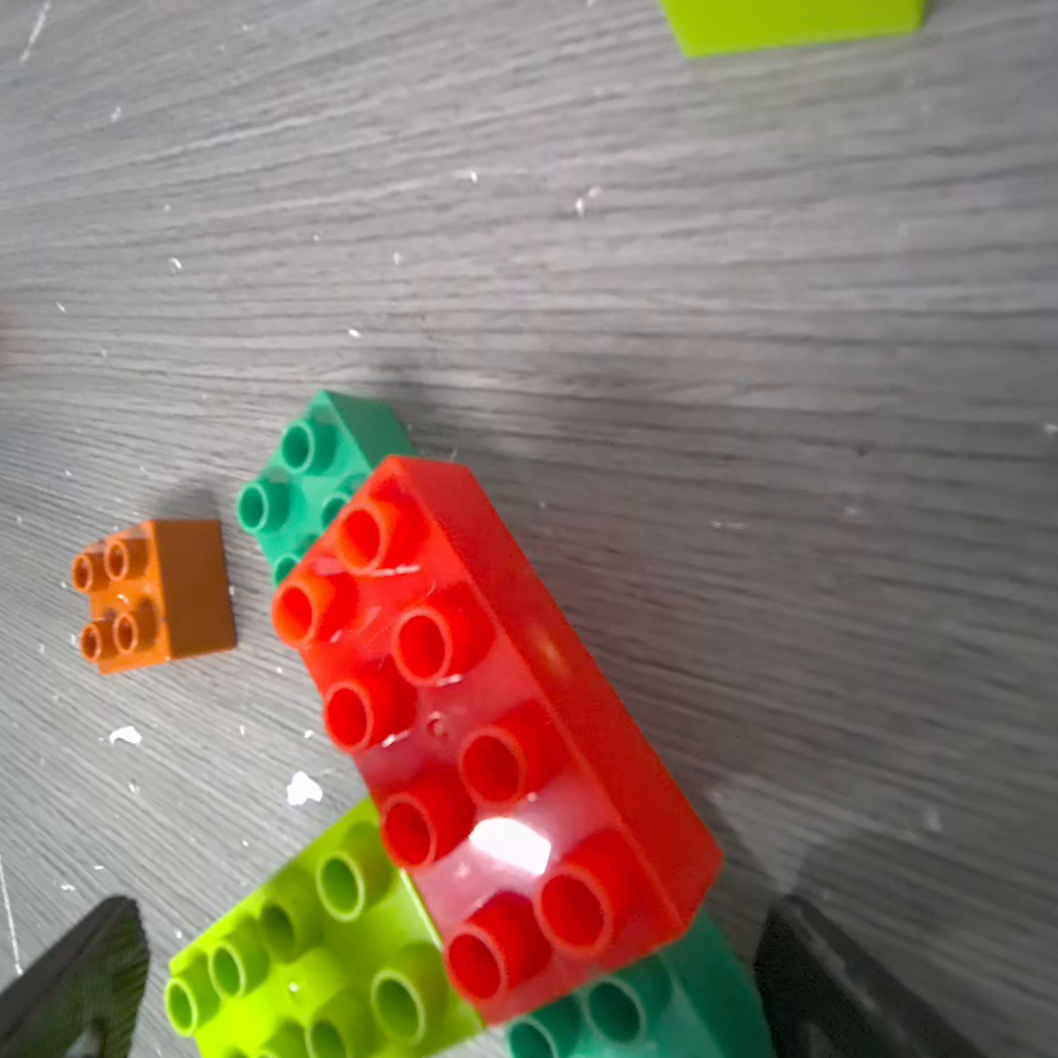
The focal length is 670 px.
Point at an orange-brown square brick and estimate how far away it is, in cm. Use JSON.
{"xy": [152, 577], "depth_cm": 15.9}
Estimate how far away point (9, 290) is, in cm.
23.6
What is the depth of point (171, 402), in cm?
18.4
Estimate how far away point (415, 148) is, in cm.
13.4
